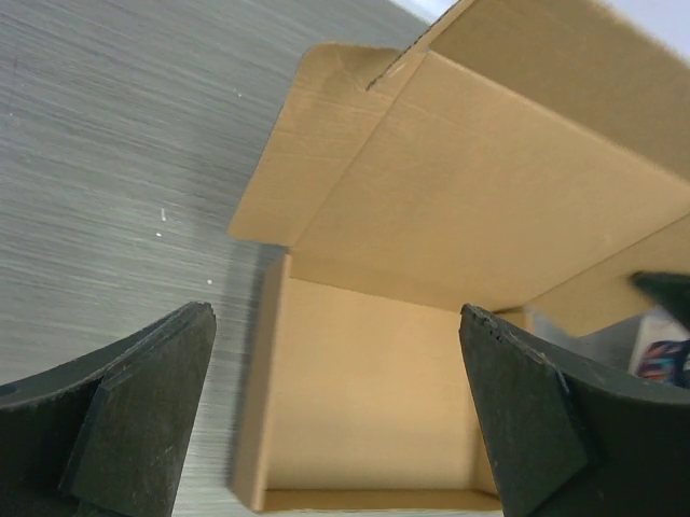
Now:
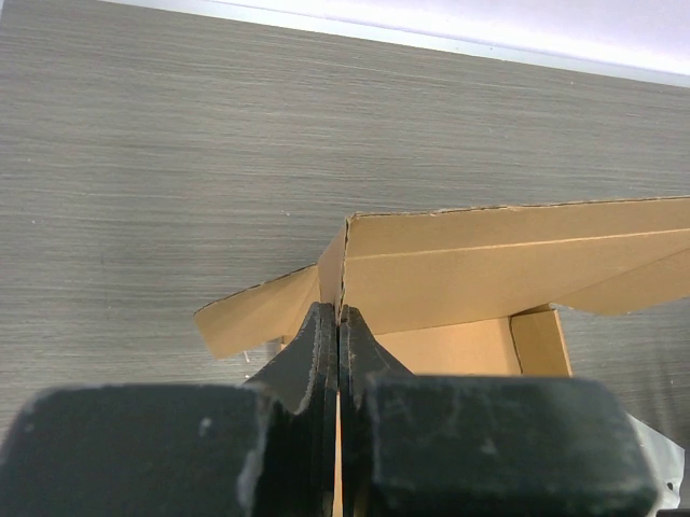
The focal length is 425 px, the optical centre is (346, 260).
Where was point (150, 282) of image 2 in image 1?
[69, 106]
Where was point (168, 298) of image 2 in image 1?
[87, 129]
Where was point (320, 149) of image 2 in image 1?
[285, 50]
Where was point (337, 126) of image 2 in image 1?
[306, 37]
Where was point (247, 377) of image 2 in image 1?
[158, 235]
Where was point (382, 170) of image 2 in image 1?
hidden
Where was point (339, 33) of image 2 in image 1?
out of view
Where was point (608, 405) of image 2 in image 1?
on the gripper
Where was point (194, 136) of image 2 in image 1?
out of view
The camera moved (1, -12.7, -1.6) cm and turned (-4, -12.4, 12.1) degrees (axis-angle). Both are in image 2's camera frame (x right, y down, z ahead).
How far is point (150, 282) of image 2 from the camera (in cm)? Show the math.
In image 1: (69, 106)
Lens distortion: small
With the camera's turn undone = (69, 106) rotated by (4, 12.4, -12.1) degrees = (155, 139)
Parallax in y = 139 - 282 = -143 px
Pixels from centre = 139 - 260 = -121 px
Depth = (focal length * move down - pixels from centre * move ahead) / parallax = (425 * (-12.7) - (-121) * (-1.6)) / (-143) = (-5397.5 - 193.6) / (-143) = -5591.1 / (-143) = 39.1 cm
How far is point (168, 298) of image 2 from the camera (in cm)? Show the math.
In image 1: (87, 129)
Lens distortion: small
With the camera's turn undone = (87, 129) rotated by (4, 12.4, -12.1) degrees = (174, 155)
Parallax in y = 155 - 298 = -143 px
Pixels from centre = 155 - 260 = -105 px
Depth = (focal length * move down - pixels from centre * move ahead) / parallax = (425 * (-12.7) - (-105) * (-1.6)) / (-143) = (-5397.5 - 168) / (-143) = -5565.5 / (-143) = 38.9 cm
